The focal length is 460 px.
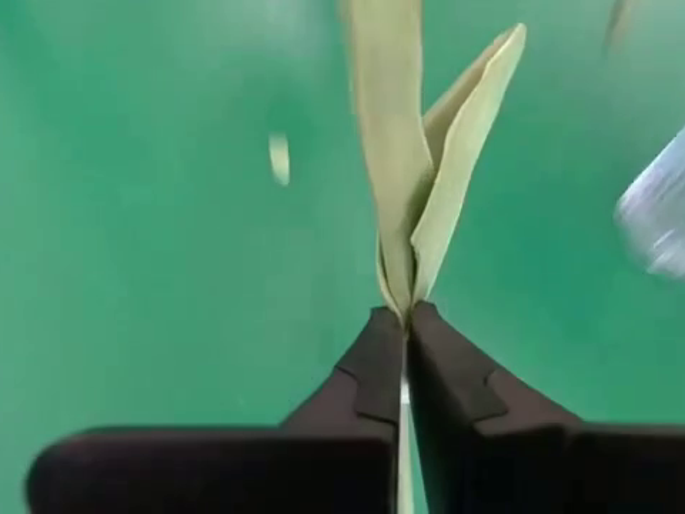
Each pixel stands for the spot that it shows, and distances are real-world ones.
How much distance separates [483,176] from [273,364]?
0.145 meters

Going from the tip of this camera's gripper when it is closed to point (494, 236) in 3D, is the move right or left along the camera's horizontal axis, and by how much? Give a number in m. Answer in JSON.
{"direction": "right", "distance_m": 0.063}

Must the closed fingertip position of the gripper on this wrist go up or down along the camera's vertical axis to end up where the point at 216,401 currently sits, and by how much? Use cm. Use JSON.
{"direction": "down", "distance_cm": 4.0}

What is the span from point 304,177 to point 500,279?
10.9 cm

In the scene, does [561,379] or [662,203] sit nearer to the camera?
[561,379]

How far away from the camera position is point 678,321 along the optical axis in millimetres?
216

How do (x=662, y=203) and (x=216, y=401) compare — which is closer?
(x=216, y=401)

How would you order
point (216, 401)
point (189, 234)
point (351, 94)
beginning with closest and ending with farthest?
point (216, 401), point (189, 234), point (351, 94)

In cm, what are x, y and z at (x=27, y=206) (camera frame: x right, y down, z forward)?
(-14.6, -2.3, 21.6)

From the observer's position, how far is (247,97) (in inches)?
9.93

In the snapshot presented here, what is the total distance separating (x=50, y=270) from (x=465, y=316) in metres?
0.186

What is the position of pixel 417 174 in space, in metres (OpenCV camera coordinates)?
(0.020, -0.022, 0.121)

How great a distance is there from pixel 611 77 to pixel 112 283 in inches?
12.09

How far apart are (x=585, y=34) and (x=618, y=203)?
13.0 centimetres

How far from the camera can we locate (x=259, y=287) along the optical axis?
0.681ft

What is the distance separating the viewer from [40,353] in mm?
189

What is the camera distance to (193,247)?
213 millimetres

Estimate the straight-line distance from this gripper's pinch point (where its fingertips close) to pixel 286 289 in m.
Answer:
0.107

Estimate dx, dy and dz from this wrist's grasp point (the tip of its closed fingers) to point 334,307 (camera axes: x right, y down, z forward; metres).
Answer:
(-0.017, 0.004, 0.098)

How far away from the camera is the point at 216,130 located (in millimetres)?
241

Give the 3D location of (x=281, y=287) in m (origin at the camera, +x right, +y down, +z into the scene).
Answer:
(-0.027, 0.014, 0.208)

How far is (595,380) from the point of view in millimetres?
202

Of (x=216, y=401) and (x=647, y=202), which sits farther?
(x=647, y=202)

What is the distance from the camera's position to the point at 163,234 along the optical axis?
8.47 inches

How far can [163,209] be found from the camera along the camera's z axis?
22.0 cm

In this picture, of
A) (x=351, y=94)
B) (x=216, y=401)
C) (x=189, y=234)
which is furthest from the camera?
(x=351, y=94)

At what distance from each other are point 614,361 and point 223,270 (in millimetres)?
183
